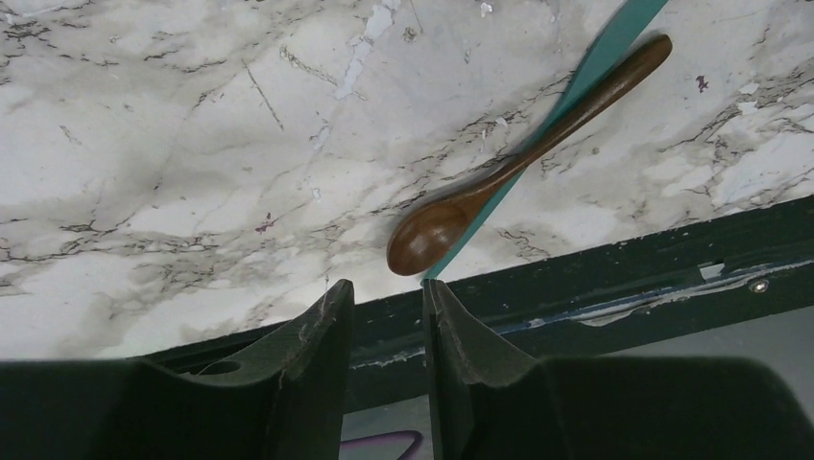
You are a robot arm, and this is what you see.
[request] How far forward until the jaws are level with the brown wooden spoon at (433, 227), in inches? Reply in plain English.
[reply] The forward offset of the brown wooden spoon at (433, 227) from the gripper's fingertips along the gripper's pointing direction is 2.2 in.
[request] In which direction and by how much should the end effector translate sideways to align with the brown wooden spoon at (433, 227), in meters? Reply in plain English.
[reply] The off-center distance of the brown wooden spoon at (433, 227) from the gripper centerline is 0.019 m to the right.
